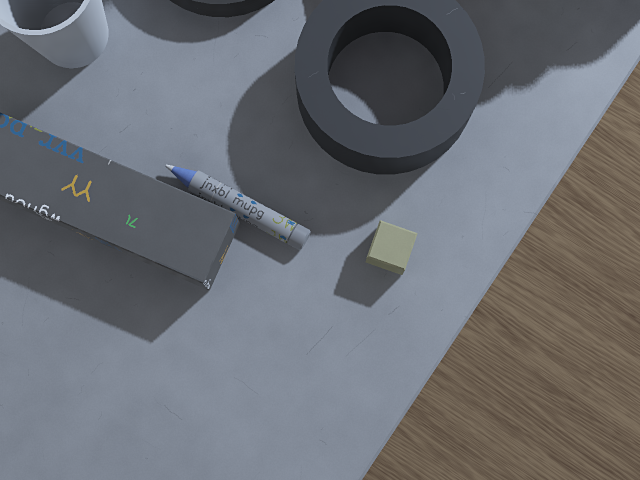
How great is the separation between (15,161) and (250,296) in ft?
0.55

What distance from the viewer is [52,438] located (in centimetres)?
68.5

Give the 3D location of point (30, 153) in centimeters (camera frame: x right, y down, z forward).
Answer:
(-17.7, -5.3, 67.4)

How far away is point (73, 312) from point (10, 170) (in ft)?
0.32

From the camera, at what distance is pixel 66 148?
0.68 m

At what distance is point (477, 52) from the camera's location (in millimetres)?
673

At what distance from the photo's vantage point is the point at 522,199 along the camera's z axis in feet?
2.32

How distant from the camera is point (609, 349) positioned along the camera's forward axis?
1.55 meters

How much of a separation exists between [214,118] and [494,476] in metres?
0.95

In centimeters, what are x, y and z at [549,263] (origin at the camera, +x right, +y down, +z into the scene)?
(32.5, 3.3, 156.6)

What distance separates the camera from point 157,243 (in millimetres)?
665

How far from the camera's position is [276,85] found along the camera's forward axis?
72.0 cm

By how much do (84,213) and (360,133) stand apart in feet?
0.57

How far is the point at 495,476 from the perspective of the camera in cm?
152.1

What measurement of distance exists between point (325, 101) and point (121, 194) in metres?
0.14

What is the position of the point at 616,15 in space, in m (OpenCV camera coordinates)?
(0.195, -0.147, 0.726)

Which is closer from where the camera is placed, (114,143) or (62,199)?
(62,199)

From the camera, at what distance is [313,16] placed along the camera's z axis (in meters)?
0.68

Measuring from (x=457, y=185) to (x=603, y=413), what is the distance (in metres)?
0.92

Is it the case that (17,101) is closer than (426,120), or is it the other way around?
(426,120)
